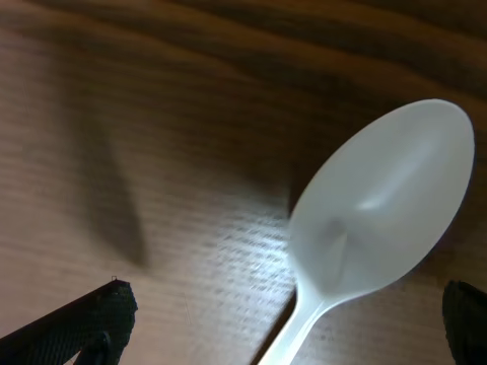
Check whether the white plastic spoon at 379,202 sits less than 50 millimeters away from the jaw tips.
Yes.
